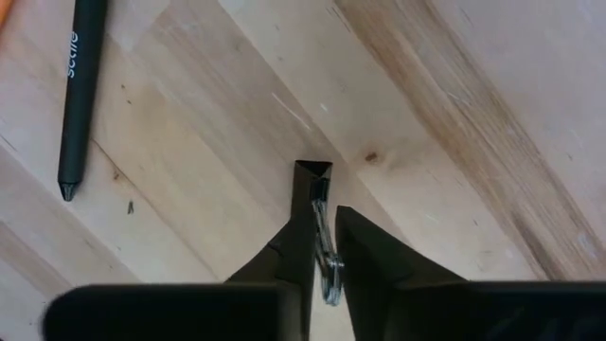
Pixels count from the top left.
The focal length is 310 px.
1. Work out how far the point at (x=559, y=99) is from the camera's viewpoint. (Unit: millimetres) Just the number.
105
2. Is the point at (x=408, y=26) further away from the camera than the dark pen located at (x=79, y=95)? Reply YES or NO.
NO
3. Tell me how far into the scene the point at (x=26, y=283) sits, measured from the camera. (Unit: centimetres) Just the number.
19.2
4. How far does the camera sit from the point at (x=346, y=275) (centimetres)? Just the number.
9.2
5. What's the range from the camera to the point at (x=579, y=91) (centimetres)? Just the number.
10.3
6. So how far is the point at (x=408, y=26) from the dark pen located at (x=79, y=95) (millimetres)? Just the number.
133
